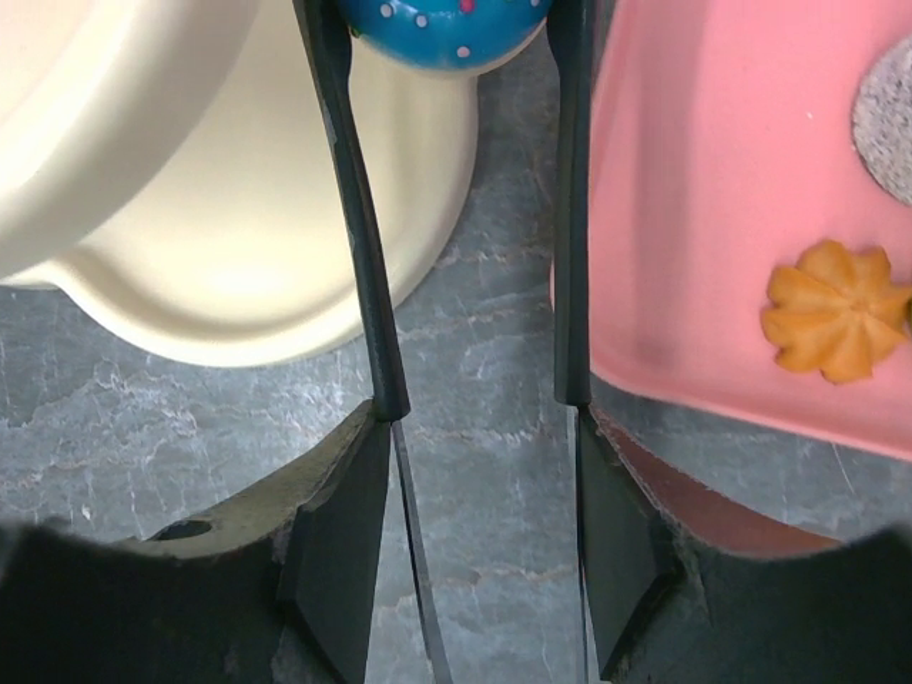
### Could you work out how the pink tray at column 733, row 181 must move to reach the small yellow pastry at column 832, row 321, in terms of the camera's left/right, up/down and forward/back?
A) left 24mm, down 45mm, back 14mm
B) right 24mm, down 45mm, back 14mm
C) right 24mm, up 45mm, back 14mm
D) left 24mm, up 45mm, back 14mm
B

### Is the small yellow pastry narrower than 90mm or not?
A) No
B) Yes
B

